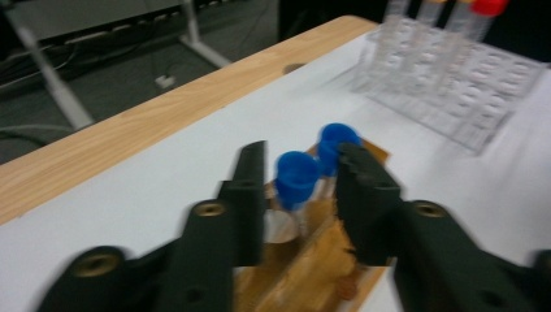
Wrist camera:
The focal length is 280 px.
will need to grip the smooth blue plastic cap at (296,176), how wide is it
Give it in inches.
0.5 inches
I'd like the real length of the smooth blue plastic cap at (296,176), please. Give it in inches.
0.7 inches
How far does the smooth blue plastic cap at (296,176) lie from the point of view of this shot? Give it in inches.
3.4 inches
